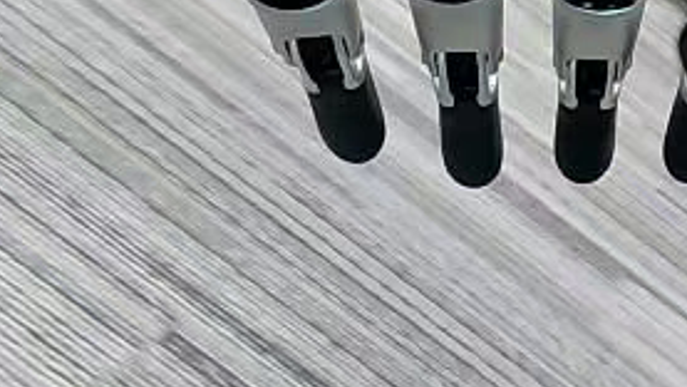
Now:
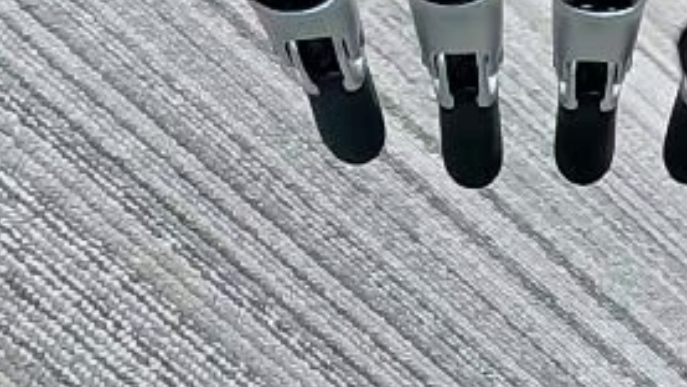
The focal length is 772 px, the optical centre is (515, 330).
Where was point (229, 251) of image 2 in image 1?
out of view
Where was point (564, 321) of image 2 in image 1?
out of view
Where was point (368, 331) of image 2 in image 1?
out of view
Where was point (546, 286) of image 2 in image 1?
out of view
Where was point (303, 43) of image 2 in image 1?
on the gripper
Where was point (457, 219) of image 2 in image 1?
out of view
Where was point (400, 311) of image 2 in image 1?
out of view
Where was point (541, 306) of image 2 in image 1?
out of view
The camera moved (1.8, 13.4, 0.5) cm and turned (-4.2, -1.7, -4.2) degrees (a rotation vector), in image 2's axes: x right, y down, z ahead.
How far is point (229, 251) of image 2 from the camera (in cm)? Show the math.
In image 1: out of view, so can't triangulate
Estimated depth ≈ 26.7 cm
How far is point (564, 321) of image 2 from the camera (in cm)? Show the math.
In image 1: out of view, so can't triangulate
Estimated depth ≈ 34.6 cm
